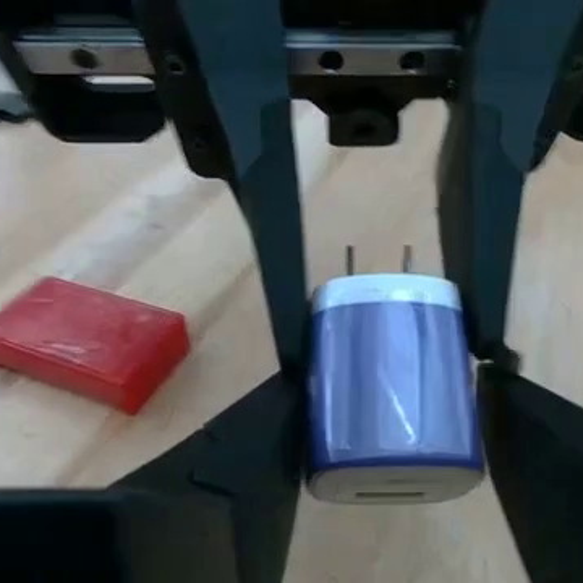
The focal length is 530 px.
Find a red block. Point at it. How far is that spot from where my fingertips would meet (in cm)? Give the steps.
Where the fingertips would meet: pixel (394, 383), depth ≈ 10.9 cm
Red block: pixel (96, 342), depth ≈ 17.0 cm
Ahead = object depth - fingertip depth = 17.0 - 10.9 = 6.1 cm
Right of the fingertips ≈ -9.0 cm
Down from the fingertips ≈ -0.3 cm
Total distance = sqrt(ahead^2 + right^2 + down^2) = sqrt(6.1^2 + (-9.0)^2 + (-0.3)^2) = 10.9 cm
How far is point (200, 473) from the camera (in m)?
0.062
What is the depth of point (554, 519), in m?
0.074
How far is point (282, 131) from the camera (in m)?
0.104
